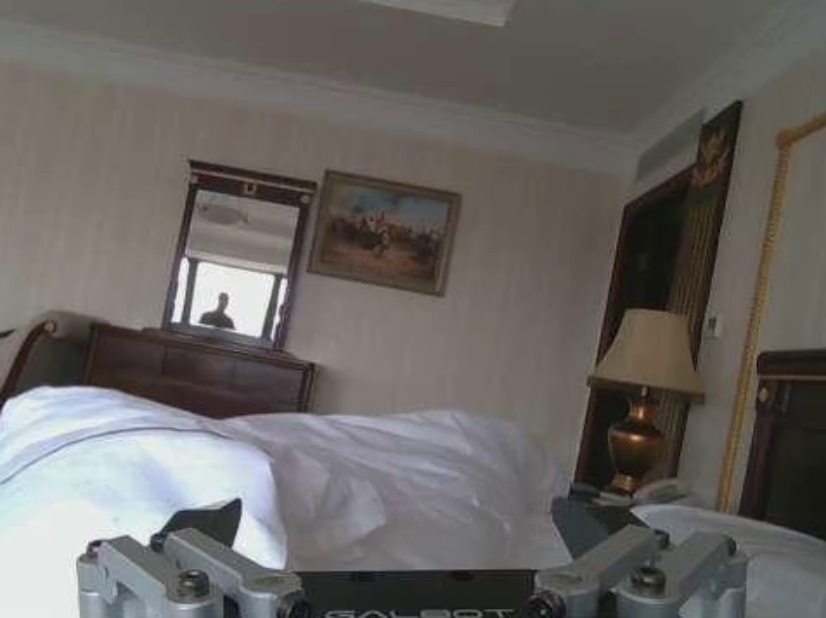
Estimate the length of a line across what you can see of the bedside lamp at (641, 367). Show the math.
True size ≈ 56.3 cm
Edge pixels: (631, 311), (658, 455)
Size in pixels = sqrt((658 - 631)^2 + (455 - 311)^2) = 147 px
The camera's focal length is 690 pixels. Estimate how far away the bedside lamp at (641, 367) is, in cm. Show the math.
Depth = focal length * true size / size in pixels = 690 * 56.3 / 147 = 264.3 cm
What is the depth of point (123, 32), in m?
3.75
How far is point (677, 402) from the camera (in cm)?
281.8
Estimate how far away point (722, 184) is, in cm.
277.5
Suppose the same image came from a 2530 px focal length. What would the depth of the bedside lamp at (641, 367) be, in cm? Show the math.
Depth = focal length * true size / size in pixels = 2530 * 56.3 / 147 = 969.0 cm
